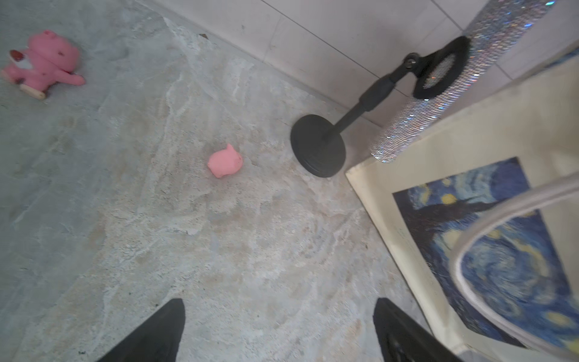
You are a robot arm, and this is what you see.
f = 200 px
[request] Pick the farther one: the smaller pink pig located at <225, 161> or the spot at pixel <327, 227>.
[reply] The spot at pixel <327, 227>
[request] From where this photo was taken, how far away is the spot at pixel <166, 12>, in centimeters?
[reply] ~30.9 cm
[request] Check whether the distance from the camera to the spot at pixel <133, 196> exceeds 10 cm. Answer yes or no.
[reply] Yes
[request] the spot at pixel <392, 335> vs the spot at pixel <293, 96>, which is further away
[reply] The spot at pixel <293, 96>
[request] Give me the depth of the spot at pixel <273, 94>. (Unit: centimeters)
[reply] ~35.9 cm
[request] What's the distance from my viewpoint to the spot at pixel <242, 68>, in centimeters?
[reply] ~34.6 cm
